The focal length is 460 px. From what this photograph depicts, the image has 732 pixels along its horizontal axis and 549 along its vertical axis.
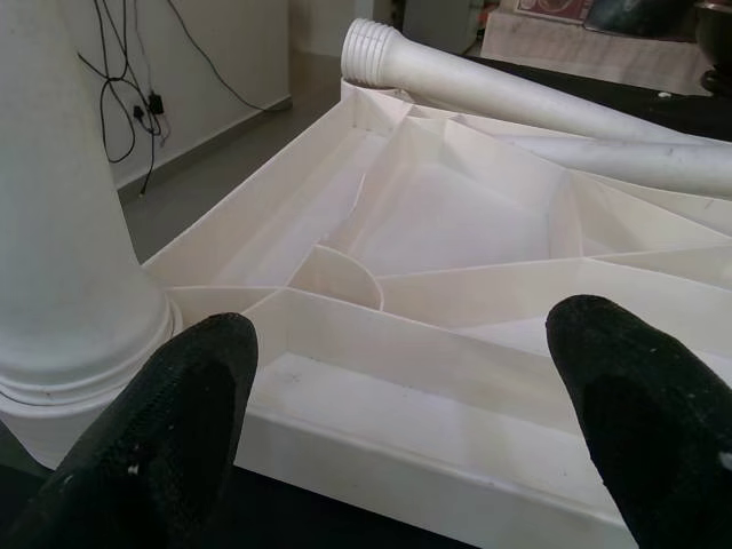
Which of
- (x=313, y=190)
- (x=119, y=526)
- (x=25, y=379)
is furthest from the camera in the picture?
(x=313, y=190)

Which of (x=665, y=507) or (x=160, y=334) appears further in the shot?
(x=160, y=334)

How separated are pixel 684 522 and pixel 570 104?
280 mm

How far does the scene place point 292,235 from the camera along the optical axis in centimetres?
25.1

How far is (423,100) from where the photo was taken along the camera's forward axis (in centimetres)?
34.5

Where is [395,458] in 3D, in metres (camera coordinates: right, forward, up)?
(0.008, 0.133, -0.054)

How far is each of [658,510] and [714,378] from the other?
0.070 feet

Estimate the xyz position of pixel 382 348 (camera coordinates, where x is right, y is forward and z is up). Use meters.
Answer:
(0.005, 0.154, -0.026)

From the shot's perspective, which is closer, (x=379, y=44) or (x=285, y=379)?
(x=285, y=379)

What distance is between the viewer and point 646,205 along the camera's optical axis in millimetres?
242

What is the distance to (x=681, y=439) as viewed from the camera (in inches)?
2.48

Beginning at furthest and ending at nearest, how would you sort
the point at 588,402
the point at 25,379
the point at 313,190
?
the point at 313,190 → the point at 25,379 → the point at 588,402

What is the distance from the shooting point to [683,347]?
77 millimetres

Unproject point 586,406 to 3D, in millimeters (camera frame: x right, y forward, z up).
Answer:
(39, 81, -24)

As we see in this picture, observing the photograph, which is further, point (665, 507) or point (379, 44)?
point (379, 44)

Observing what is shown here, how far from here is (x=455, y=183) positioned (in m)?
0.281

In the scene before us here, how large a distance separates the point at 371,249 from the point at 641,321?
167 millimetres

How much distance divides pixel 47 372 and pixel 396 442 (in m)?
0.101

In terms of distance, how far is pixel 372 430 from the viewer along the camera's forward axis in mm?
139

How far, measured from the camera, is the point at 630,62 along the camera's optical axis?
3.176ft

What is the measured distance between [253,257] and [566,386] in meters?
0.169

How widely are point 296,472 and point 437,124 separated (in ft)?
0.757

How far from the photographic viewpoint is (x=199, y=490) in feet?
0.236
